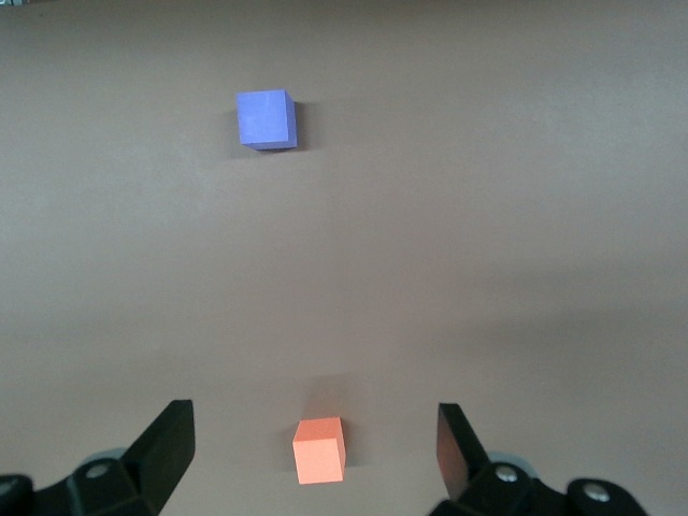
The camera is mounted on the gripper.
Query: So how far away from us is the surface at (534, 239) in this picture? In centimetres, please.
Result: 55.7 centimetres
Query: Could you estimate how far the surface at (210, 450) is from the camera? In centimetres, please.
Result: 63.1 centimetres
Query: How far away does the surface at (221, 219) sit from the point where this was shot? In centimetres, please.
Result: 57.6 centimetres
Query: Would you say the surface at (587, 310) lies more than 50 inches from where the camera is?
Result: no
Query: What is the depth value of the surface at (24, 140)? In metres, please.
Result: 0.573 metres
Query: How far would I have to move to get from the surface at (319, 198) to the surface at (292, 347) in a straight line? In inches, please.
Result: 8.5 inches
